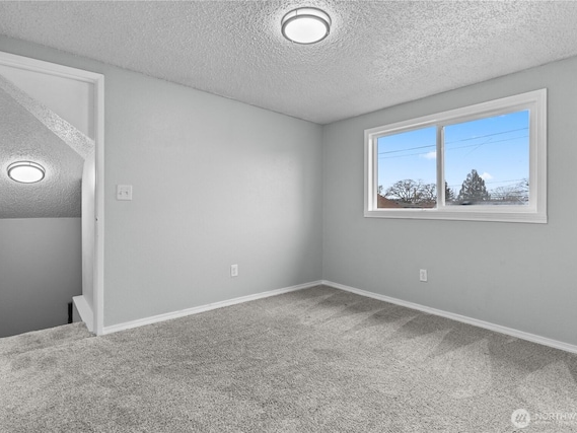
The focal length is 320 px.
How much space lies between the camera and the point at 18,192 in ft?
10.8

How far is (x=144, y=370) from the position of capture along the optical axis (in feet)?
6.34

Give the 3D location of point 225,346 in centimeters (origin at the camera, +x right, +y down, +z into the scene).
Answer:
(-46, 94, 231)

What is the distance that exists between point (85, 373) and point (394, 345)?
2.05 m

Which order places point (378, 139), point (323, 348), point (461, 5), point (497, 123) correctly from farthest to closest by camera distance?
1. point (378, 139)
2. point (497, 123)
3. point (323, 348)
4. point (461, 5)

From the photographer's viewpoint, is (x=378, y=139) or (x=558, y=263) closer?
(x=558, y=263)

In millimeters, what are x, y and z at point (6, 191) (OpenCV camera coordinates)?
(-2912, -262, 3233)

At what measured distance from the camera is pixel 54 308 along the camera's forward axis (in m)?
4.22

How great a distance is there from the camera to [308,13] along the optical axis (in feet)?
5.91

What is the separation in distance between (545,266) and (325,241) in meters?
2.28

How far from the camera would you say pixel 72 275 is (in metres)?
4.28

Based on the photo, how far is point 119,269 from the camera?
8.41 ft

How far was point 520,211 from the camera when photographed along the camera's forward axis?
263 cm

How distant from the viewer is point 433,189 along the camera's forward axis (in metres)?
3.27

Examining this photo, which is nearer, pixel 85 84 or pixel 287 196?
pixel 85 84

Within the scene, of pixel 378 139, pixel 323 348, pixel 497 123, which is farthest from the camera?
pixel 378 139

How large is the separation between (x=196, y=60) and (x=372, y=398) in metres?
2.54

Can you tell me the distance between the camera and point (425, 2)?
1749 mm

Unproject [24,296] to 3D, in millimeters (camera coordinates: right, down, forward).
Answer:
(-3340, 1014, 3972)

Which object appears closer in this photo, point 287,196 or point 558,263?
point 558,263

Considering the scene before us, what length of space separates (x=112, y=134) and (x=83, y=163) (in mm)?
1037

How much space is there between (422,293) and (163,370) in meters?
2.46

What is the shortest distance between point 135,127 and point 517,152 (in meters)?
3.17
